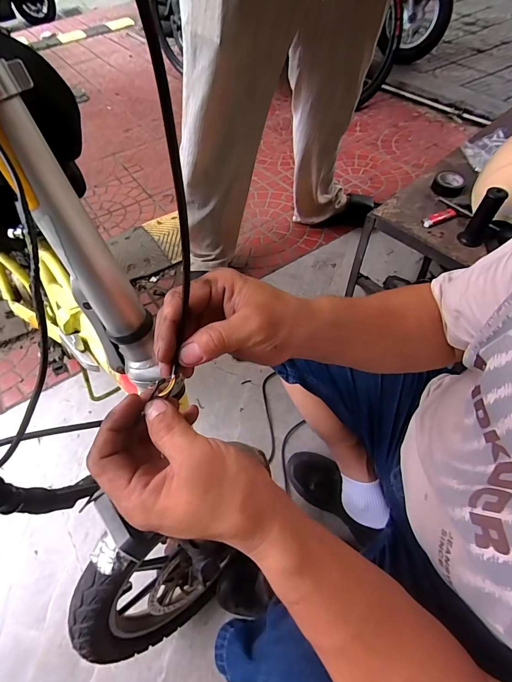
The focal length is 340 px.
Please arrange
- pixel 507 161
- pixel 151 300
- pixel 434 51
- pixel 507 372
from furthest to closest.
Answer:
pixel 434 51
pixel 151 300
pixel 507 161
pixel 507 372

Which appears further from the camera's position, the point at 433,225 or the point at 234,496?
the point at 433,225

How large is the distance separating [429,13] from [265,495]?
2837mm

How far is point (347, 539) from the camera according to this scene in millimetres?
750

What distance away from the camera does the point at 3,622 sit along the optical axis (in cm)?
68.9

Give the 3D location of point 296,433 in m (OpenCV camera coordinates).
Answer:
(0.103, 0.237, 0.876)

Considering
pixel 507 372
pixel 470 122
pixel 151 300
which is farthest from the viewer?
pixel 470 122

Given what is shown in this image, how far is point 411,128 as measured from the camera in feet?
5.761

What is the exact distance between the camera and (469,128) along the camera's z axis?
1678 mm

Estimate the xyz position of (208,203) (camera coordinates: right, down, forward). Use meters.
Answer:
(-0.132, -0.381, 0.950)

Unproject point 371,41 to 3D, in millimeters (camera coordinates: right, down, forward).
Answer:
(251, -648, 745)

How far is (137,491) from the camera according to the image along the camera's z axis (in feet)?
0.734

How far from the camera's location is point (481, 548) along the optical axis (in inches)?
11.13

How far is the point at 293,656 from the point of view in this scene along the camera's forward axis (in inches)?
11.33

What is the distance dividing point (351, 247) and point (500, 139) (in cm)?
47.9

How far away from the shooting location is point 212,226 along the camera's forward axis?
1.021 metres

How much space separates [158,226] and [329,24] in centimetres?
85.7

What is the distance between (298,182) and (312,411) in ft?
2.598

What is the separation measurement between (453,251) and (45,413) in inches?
41.43

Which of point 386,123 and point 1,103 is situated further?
point 386,123

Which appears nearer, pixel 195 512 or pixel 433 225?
pixel 195 512

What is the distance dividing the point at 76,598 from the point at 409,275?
1190mm

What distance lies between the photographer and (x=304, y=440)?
2.840 feet
